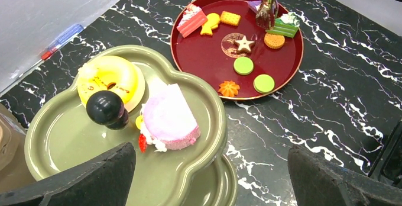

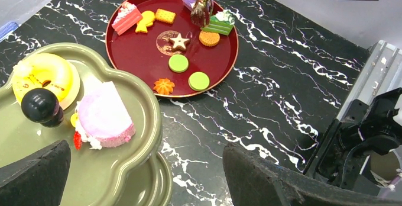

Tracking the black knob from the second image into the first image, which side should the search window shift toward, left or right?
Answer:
right
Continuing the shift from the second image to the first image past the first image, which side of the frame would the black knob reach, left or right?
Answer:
right
